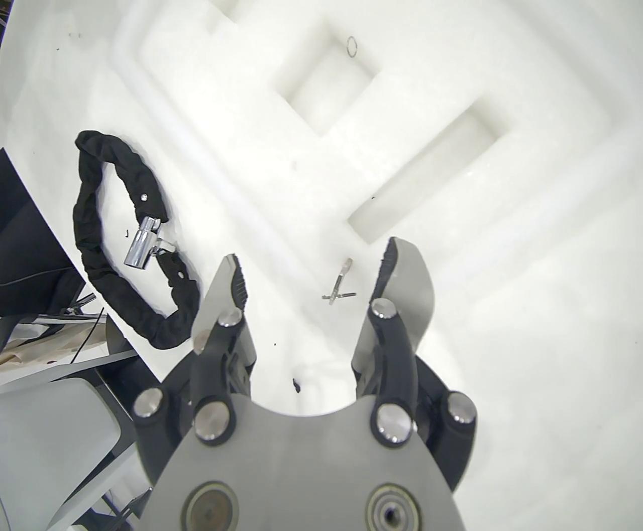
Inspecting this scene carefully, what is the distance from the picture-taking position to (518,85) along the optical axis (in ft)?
0.35

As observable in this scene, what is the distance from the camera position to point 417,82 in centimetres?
12.4

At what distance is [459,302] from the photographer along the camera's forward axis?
17.0 cm

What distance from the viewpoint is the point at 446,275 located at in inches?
5.67

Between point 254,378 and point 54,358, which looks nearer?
point 254,378

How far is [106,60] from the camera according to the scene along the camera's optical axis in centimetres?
23.3

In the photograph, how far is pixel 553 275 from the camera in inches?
5.74

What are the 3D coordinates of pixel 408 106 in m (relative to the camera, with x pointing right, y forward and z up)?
(0.053, 0.128, 0.083)

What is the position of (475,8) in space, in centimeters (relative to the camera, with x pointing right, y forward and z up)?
(8.1, 10.5, 12.4)

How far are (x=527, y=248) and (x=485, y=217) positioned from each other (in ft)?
0.18

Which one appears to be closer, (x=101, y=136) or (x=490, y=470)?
(x=490, y=470)

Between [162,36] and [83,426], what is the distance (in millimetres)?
537

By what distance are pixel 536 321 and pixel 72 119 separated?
51.1cm

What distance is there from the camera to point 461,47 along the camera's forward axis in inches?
4.42

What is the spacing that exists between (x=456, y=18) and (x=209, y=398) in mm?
194

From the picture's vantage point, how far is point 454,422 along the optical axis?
0.216 feet

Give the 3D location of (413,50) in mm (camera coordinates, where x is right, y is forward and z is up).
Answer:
(54, 121, 110)

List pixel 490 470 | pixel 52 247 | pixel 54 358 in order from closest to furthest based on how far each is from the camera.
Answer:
pixel 490 470 → pixel 52 247 → pixel 54 358

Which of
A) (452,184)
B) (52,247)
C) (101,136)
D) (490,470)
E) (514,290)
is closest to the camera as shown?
(452,184)

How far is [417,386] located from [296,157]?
0.14m

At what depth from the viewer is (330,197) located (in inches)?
5.99

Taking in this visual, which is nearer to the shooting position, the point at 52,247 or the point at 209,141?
the point at 209,141

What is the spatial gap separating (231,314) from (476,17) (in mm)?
181
